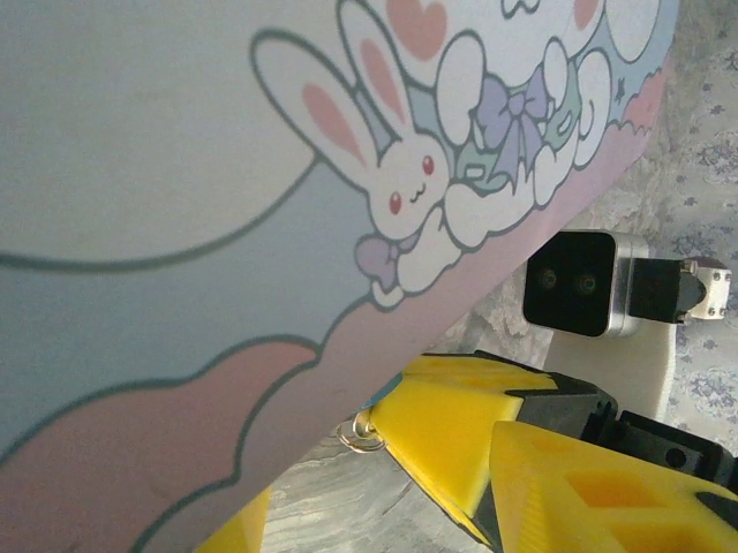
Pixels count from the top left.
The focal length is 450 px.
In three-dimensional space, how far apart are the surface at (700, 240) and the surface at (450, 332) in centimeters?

~48.8 centimetres

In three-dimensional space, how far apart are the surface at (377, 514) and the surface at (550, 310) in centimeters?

~13.0 centimetres

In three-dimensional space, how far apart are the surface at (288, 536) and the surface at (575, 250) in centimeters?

~14.9 centimetres

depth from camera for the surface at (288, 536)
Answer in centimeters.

The camera is 17.0 centimetres from the surface at (288, 536).

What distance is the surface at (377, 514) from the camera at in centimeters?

Close to 21.6 centimetres.

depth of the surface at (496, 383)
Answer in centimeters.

I'd say 11.2 centimetres.

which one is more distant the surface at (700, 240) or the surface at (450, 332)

The surface at (700, 240), it's more distant.

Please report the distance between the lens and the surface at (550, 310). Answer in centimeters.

Somewhere near 16.5 centimetres.

